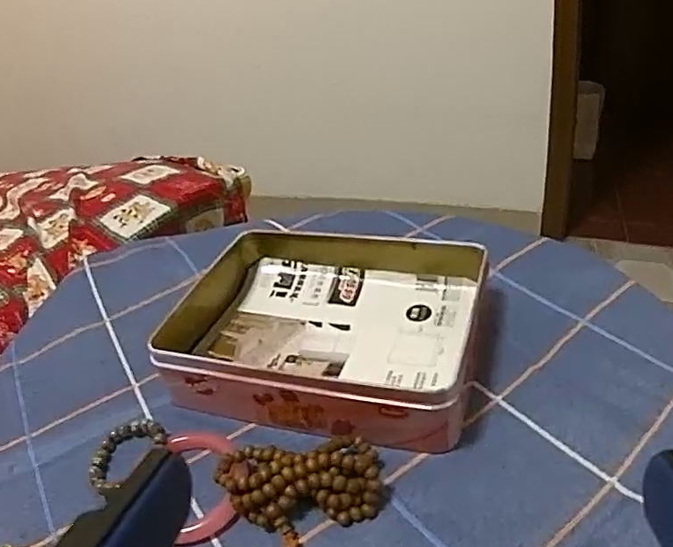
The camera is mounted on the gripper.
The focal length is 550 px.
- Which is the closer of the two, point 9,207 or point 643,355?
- point 643,355
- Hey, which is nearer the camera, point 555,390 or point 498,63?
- point 555,390
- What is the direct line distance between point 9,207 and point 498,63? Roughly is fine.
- around 1163 mm
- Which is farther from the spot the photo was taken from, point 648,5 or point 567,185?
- point 648,5
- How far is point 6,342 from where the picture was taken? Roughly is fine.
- around 438 mm
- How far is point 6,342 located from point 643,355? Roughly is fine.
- around 525 mm
